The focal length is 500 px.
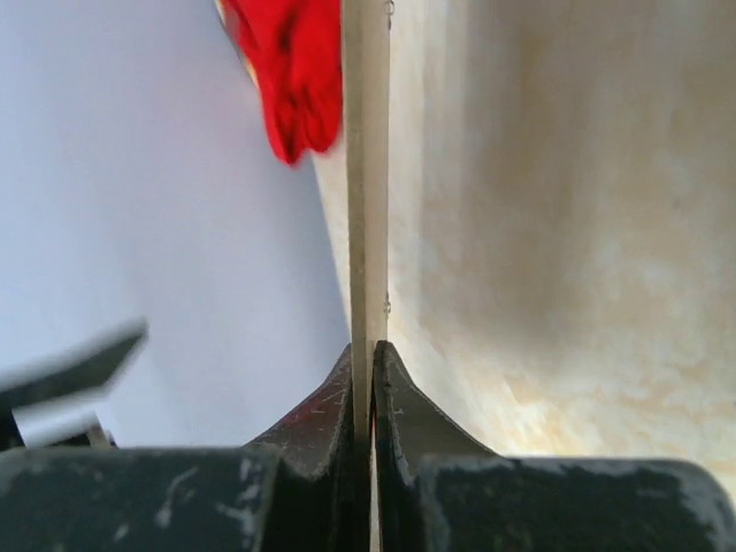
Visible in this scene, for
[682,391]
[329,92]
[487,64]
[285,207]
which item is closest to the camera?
[682,391]

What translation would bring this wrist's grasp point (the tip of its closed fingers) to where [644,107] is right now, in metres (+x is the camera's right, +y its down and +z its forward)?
(0.138, -0.106, 0.096)

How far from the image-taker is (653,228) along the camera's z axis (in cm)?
25.8

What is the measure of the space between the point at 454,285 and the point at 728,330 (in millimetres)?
223

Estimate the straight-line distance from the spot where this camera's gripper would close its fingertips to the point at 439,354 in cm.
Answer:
35.4

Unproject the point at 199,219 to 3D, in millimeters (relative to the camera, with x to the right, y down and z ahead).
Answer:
(-211, -71, 631)

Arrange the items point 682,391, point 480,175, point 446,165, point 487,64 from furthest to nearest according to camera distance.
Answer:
point 446,165
point 480,175
point 487,64
point 682,391

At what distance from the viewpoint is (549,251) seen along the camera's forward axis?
32.7 cm

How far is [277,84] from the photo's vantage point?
512mm

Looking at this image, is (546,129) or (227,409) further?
(227,409)

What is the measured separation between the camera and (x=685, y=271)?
0.818ft

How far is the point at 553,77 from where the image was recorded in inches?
11.28

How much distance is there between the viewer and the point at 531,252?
0.34 meters

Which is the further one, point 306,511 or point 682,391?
point 682,391

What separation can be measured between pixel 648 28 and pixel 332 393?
24.0 centimetres

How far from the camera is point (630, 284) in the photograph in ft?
0.92

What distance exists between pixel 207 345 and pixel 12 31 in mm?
401

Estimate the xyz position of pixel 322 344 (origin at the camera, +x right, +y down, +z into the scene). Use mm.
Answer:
(-66, 101, 738)

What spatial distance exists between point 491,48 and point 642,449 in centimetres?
27.4

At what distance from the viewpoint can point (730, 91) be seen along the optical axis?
8.25 inches

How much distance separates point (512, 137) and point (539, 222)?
2.35 inches

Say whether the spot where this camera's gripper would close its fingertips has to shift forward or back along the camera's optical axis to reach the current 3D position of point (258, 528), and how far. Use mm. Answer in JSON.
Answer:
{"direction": "back", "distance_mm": 119}

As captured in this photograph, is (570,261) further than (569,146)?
Yes

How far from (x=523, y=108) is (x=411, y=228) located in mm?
179

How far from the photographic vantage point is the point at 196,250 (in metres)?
0.64

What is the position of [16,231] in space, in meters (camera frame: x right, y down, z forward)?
(-0.379, -0.048, 0.545)

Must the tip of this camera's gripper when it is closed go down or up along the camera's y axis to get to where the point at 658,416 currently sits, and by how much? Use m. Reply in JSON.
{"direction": "down", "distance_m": 0.063}
